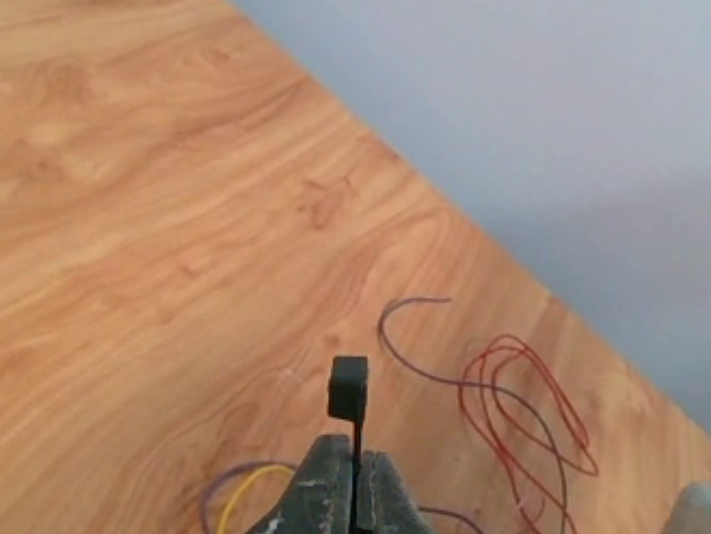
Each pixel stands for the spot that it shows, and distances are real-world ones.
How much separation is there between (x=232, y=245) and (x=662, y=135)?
15.37 inches

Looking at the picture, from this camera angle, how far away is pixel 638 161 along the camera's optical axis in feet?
2.237

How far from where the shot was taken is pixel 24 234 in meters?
0.352

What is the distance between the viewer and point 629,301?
71.9cm

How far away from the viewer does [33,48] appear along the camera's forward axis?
0.456 metres

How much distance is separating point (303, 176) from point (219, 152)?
6.5cm

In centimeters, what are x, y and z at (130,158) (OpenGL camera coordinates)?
(-11.5, 5.4, -43.9)

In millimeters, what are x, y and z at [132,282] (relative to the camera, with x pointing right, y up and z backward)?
(-98, -7, -372)

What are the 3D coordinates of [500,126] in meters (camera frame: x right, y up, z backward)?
(0.118, 0.113, -0.708)

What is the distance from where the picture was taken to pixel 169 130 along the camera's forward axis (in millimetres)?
484

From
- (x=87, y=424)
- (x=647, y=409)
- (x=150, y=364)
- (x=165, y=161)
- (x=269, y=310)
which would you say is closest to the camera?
(x=87, y=424)

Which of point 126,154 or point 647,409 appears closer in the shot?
point 126,154

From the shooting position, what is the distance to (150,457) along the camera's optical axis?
1.012 ft

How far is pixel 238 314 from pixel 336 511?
0.986 feet

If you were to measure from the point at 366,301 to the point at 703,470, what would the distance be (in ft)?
1.022

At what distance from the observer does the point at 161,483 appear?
30.2 centimetres

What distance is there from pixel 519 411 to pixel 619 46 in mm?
315

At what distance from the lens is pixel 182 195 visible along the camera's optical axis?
445 mm

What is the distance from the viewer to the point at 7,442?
276 mm

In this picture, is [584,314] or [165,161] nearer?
[165,161]

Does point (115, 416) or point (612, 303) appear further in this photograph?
point (612, 303)

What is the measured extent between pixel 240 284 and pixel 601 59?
15.19 inches

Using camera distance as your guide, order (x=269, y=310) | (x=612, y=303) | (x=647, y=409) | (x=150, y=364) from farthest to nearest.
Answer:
(x=612, y=303) > (x=647, y=409) > (x=269, y=310) > (x=150, y=364)
